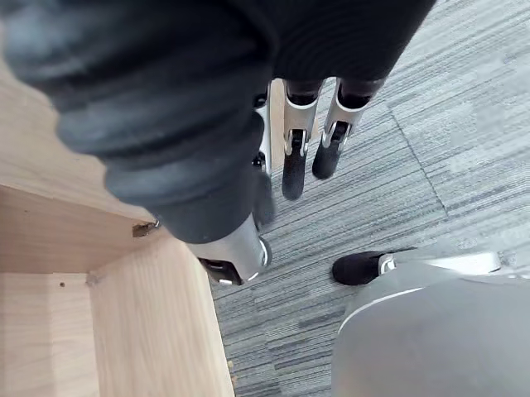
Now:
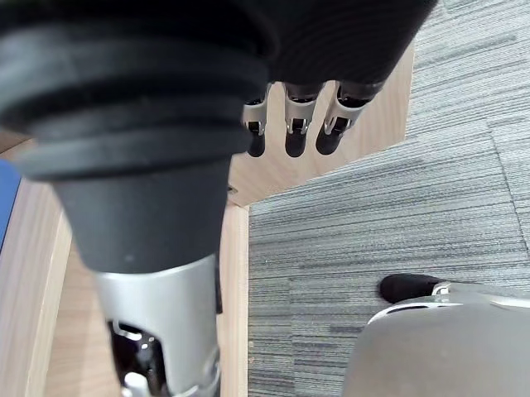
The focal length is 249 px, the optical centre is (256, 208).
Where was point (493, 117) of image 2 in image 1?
[391, 97]
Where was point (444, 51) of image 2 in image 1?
hidden
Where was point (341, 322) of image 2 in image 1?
[307, 316]
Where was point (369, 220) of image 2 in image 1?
[309, 214]
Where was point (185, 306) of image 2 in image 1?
moved
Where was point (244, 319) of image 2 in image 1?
[218, 342]
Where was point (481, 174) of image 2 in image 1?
[391, 150]
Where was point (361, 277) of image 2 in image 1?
[314, 268]
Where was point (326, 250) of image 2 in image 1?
[279, 251]
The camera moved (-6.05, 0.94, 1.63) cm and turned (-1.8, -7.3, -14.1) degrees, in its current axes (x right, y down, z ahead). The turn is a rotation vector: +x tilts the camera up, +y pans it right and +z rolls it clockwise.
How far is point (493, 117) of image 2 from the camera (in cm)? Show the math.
Same point in image 1: (391, 97)
Lens distortion: too large to triangulate
Estimated depth: about 54.2 cm
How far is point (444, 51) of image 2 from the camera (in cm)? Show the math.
Same point in image 1: hidden, so can't triangulate
Estimated depth: about 63.0 cm
